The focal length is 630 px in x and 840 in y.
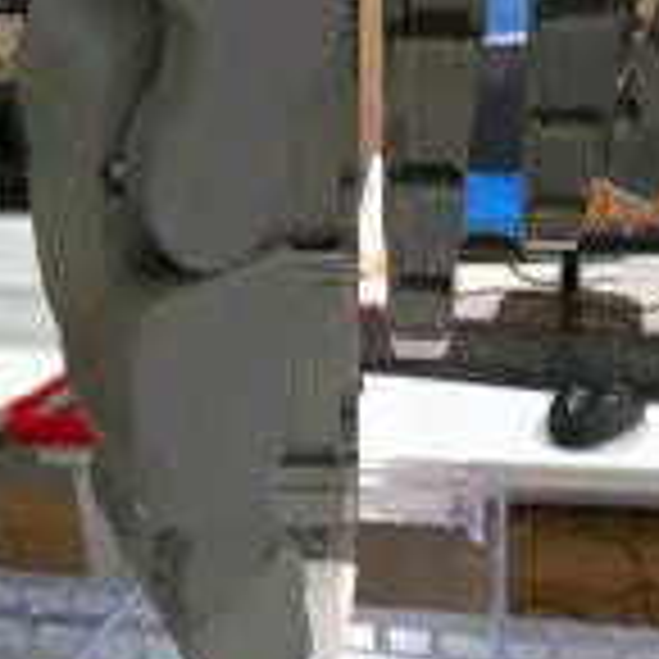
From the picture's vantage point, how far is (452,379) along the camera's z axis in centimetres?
71.0

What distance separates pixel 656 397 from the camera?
61.5cm

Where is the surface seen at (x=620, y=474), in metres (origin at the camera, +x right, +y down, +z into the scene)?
(0.249, 0.093, 0.504)

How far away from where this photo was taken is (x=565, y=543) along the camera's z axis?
1747 millimetres

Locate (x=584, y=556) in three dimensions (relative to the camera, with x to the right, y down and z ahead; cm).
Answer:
(73.1, 49.2, 169.1)

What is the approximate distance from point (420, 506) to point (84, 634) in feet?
0.518

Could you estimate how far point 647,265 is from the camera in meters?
1.095

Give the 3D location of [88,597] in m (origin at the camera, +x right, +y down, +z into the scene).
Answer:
(-0.112, 0.095, 0.299)

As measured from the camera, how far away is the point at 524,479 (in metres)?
0.526

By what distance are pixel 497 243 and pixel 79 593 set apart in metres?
0.710

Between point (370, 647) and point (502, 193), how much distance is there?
71.7 cm

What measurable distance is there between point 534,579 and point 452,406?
1.197 m

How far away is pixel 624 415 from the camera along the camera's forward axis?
1.787 ft

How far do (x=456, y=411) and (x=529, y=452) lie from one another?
10.7 centimetres

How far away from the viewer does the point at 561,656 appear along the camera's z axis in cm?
23.2

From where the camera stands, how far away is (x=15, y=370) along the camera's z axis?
854 millimetres

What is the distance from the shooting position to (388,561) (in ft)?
0.800
